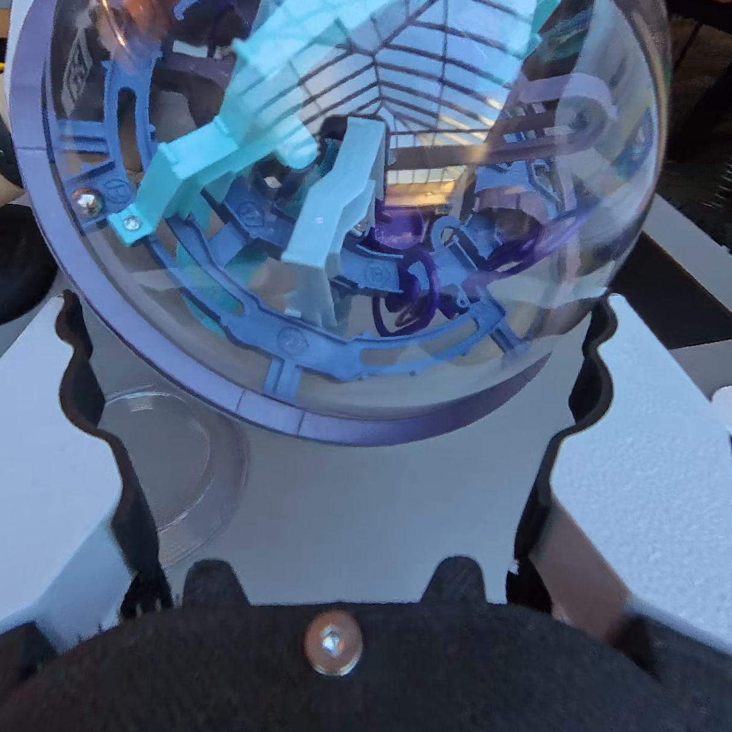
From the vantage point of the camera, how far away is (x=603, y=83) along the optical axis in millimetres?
93

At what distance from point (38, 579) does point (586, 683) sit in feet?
0.20

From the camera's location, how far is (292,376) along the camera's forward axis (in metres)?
0.10

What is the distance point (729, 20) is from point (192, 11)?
207.5 cm

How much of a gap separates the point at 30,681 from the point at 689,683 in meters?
0.07

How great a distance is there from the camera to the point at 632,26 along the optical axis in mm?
91

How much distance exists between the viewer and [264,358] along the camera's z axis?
0.331 ft

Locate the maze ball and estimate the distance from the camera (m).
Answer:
[339, 103], 0.083 m

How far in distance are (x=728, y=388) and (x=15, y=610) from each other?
0.41 metres

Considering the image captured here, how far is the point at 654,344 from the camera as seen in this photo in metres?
0.10

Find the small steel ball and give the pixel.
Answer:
(88, 198)

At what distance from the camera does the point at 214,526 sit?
253 millimetres

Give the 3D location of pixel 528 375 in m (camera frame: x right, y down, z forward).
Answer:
(0.041, 0.001, 0.126)

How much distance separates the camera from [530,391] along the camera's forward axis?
33.0 cm

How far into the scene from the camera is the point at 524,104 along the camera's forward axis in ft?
0.29

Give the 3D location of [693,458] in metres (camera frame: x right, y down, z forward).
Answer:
(0.050, 0.013, 0.080)
